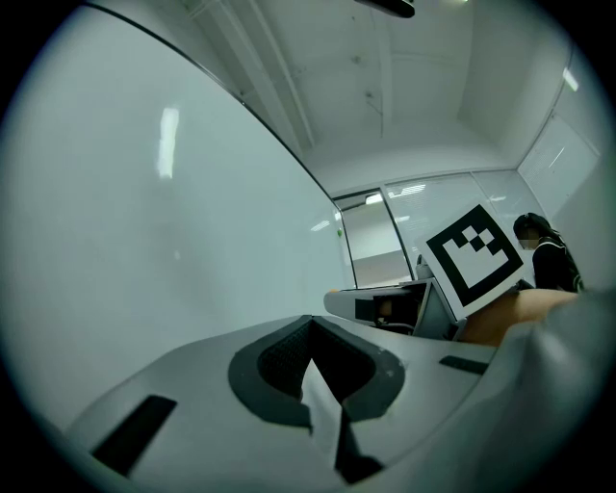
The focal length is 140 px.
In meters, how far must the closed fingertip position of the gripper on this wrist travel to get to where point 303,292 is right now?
0.14

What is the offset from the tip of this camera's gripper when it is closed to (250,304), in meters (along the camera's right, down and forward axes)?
(-0.073, 0.013, 0.040)

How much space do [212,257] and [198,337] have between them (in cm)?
7.4

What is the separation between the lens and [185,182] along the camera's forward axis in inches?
4.52

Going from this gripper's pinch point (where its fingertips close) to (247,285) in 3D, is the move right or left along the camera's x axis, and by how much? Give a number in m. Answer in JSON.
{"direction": "left", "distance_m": 0.078}

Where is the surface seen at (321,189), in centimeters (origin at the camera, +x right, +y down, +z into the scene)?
(4.8, -21.2, 52.7)

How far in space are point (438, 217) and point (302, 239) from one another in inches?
58.78

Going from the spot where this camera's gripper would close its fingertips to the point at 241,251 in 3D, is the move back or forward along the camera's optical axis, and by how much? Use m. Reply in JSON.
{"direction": "forward", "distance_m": 0.050}

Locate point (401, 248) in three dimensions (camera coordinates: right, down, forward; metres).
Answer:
(0.802, 0.032, 1.134)

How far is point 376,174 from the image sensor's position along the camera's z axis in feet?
4.71

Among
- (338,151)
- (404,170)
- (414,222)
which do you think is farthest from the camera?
(338,151)

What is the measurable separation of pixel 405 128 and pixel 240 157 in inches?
100.81

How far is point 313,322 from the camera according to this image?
0.10m

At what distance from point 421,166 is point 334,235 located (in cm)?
169.8

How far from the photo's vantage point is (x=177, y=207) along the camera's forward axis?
0.10 m

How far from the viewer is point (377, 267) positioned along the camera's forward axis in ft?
9.72

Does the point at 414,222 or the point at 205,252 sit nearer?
the point at 205,252

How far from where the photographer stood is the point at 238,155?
0.19 metres

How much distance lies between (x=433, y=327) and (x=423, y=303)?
0.063 feet

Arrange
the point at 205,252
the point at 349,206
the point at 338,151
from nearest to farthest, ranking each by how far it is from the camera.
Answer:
1. the point at 205,252
2. the point at 338,151
3. the point at 349,206

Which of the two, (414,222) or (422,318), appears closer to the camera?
(422,318)

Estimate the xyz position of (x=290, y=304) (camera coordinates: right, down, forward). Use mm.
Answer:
(-28, 88, 205)

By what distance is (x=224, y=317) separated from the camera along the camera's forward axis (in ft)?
0.39

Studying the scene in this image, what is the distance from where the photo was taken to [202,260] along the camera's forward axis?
0.12 m

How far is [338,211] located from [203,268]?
60.7cm

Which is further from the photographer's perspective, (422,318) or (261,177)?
(261,177)

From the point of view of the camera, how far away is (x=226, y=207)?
0.16m
